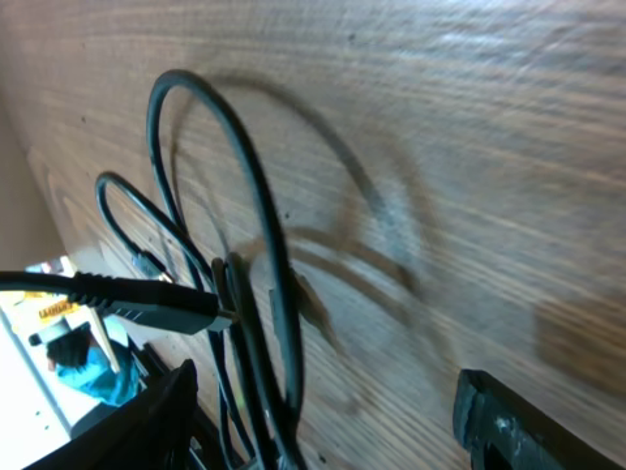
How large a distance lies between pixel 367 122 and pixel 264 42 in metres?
0.045

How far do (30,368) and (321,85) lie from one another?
2.757m

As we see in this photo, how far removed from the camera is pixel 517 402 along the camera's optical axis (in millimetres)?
73

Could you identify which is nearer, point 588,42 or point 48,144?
point 588,42

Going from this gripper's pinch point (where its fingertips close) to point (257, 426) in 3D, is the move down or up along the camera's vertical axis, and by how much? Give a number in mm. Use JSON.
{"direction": "down", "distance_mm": 53}

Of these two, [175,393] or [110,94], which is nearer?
[175,393]

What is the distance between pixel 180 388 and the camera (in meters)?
0.086

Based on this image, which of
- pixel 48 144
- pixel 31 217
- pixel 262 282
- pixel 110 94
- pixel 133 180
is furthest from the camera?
pixel 31 217

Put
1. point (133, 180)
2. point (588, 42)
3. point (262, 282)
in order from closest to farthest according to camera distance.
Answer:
point (588, 42)
point (262, 282)
point (133, 180)

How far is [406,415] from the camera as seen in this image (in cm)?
14.7

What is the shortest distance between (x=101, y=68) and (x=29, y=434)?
9.355ft

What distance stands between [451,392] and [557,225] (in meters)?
0.065

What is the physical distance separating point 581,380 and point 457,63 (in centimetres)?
7.3

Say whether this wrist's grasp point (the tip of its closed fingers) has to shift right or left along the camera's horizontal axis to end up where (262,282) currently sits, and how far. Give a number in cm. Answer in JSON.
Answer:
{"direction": "left", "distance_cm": 2.7}

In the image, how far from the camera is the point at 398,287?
0.124 meters

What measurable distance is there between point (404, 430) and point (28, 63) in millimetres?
451

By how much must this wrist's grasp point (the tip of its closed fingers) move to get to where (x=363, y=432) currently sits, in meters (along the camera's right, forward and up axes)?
(0.017, 0.082, -0.048)

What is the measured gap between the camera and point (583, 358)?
0.286 ft

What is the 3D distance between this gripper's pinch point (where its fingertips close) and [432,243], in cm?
4.4

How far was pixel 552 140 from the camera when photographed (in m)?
0.076

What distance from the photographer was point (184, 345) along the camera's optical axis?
35.8 centimetres

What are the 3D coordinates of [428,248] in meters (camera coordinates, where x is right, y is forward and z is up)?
(0.030, 0.109, -0.004)

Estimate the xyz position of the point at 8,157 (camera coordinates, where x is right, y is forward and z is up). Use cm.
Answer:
(-47.3, 67.6, 12.1)

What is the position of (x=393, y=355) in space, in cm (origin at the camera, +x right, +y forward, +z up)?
(2.7, 13.9, -4.0)

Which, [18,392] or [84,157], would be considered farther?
[18,392]

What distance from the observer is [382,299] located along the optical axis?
0.132 meters

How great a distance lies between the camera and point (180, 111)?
0.625ft
